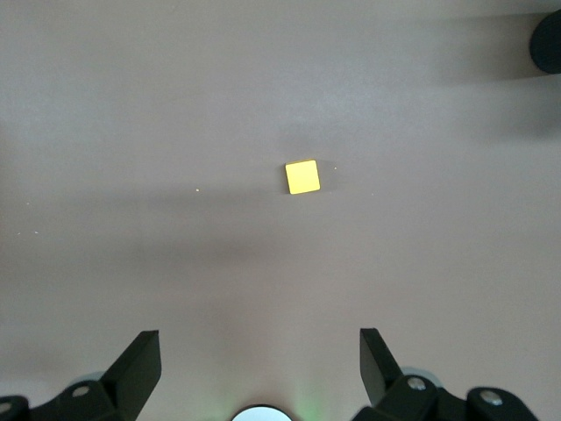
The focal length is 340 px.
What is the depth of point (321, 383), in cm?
68.8
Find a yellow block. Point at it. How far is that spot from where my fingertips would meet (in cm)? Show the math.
Where the fingertips would meet: at (260, 335), depth ≈ 16.4 cm
Yellow block: at (302, 175), depth ≈ 55.3 cm
Ahead = object depth − fingertip depth = 55.3 − 16.4 = 38.9 cm
Right of the fingertips ≈ 4.4 cm
Down from the fingertips ≈ -11.8 cm
Distance = √(ahead² + right² + down²) = √(38.9² + 4.4² + (-11.8)²) = 40.9 cm
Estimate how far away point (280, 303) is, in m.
0.652
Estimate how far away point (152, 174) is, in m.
0.602
